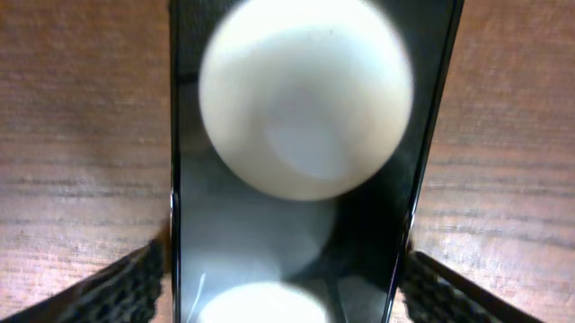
what correction lines the end effector up with the phone seen at (246, 233)? horizontal and vertical
=> The move is 1.2cm to the left and 1.0cm up.
